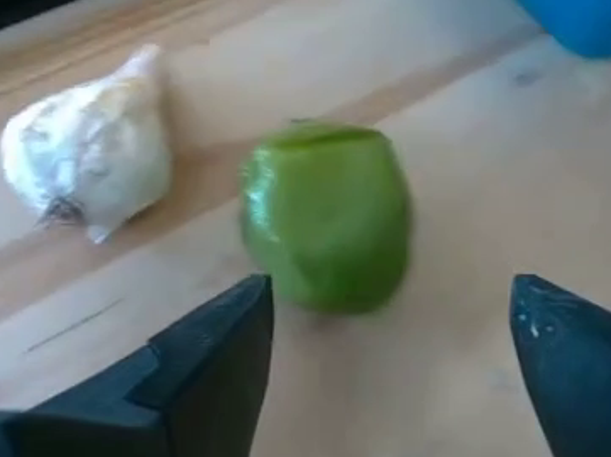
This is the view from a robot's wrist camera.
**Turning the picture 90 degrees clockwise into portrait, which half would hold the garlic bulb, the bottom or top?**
top

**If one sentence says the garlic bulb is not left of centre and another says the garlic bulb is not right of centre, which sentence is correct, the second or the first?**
the second

